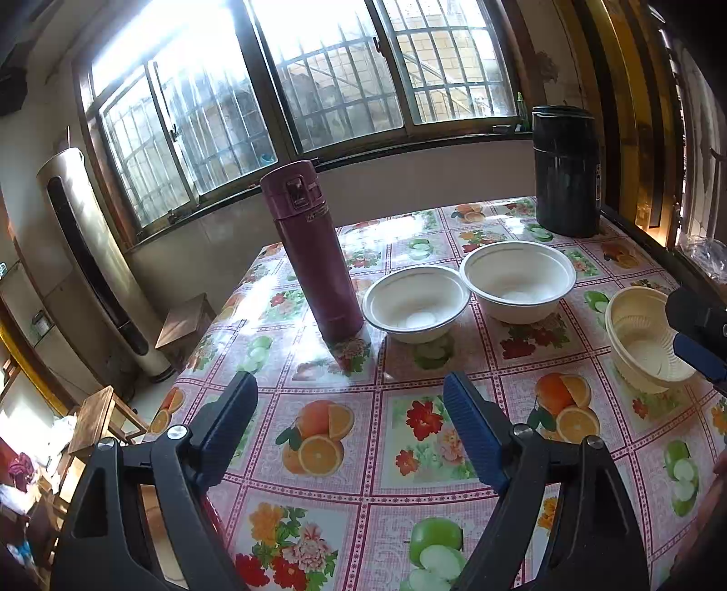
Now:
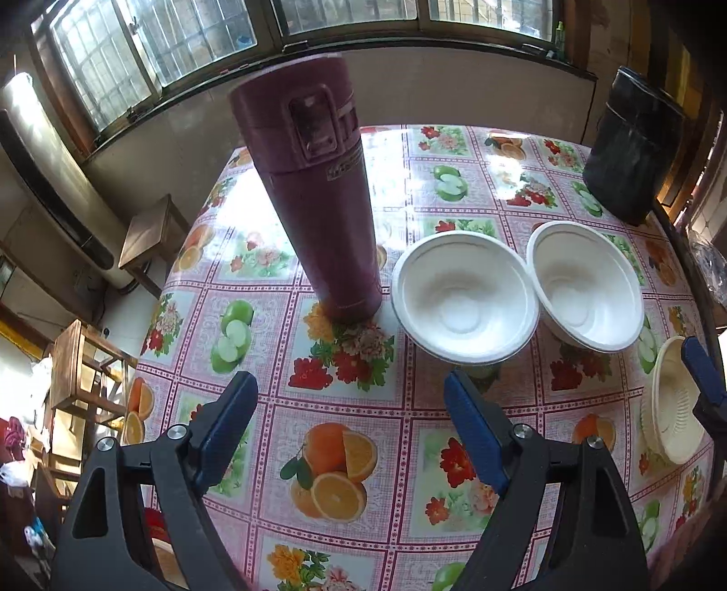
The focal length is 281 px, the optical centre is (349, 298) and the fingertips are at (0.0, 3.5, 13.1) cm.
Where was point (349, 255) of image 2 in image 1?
[329, 278]
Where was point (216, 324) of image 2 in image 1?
[243, 351]
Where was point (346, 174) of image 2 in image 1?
[317, 220]
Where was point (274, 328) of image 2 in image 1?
[286, 348]
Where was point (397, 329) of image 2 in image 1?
[373, 338]
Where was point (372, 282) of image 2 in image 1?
[352, 305]
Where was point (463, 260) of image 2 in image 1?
[419, 287]
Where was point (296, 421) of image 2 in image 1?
[294, 402]
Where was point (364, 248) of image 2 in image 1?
[341, 277]
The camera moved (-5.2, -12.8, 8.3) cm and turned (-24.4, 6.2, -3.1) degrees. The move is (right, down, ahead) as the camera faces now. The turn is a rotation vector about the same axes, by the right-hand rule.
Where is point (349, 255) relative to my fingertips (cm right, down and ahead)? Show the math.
In image 1: (329, 278)
Lens distortion: small
With the camera's turn undone = (329, 278) rotated by (24.4, -6.2, 3.1) degrees = (298, 142)
Shift in y = 142 - 255 = -113 px
Pixels from centre = 142 - 298 = -156 px
Depth = (focal length · move down - pixels from centre · move ahead) / shift = (281 · (-12.8) - (-156) · 8.3) / (-113) = (-3596.8 - (-1294.8)) / (-113) = -2302 / (-113) = 20.4 cm
Right of the camera = (x - centre x) · depth / focal length = (349 - 349) · 20.4 / 281 = 0.0 cm
Down from the camera = (y - centre y) · depth / focal length = (255 - 298) · 20.4 / 281 = -3.1 cm
Offset = (right, down, depth) - fingertips = (0.0, -3.1, 20.4) - (0.0, 3.5, 13.1) = (0.0, -6.6, 7.3) cm
Between the fingers? no
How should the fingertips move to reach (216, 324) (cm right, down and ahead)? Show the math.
In image 1: (243, 351)
Lens distortion: small
With the camera's turn undone = (243, 351) rotated by (24.4, -6.2, 3.1) degrees = (205, 222)
Shift in y = 222 - 324 = -102 px
Pixels from centre = 222 - 298 = -76 px
Depth = (focal length · move down - pixels from centre · move ahead) / shift = (281 · (-12.8) - (-76) · 8.3) / (-102) = (-3596.8 - (-630.8)) / (-102) = -2966 / (-102) = 29.1 cm
Right of the camera ≈ -15.0 cm
Down from the camera ≈ 3.0 cm
Offset = (right, down, depth) - fingertips = (-15.0, 3.0, 29.1) - (0.0, 3.5, 13.1) = (-15.0, -0.5, 16.0) cm
Between the fingers? no
